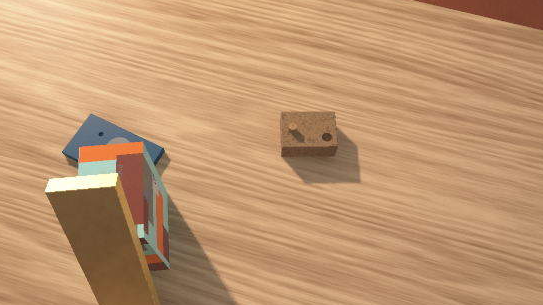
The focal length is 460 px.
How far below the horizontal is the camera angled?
63 degrees.
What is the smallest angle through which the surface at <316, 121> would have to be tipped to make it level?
0 degrees.
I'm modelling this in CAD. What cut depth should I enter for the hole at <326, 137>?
0.2 in.
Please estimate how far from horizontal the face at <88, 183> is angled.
25 degrees.
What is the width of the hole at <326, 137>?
0.5 in.
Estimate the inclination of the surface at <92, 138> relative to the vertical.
90 degrees.
